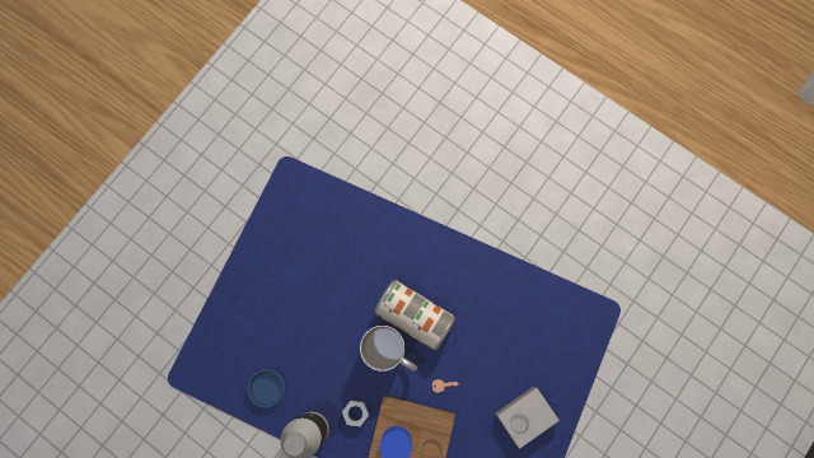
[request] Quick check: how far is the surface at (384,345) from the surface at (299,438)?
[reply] About 22.4 centimeters
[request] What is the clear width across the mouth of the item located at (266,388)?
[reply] About 5.7 centimeters
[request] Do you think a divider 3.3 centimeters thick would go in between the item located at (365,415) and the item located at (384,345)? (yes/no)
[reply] Yes
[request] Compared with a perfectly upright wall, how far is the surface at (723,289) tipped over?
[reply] About 90°
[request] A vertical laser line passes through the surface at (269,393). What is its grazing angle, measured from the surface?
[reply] About 90°
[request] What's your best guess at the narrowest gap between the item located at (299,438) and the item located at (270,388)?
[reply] About 4.1 centimeters
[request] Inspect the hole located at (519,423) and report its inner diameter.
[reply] About 3.1 centimeters
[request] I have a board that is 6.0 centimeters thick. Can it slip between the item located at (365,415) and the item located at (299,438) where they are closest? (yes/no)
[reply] No
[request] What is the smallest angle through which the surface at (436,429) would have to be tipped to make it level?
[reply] About 0°
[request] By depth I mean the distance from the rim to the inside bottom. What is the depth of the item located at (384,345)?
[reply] About 7.1 centimeters
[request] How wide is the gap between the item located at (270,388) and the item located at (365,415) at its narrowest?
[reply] About 10.3 centimeters
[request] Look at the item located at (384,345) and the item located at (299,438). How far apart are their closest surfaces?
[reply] About 11.7 centimeters
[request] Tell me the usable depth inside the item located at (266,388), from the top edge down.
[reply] About 1.3 centimeters
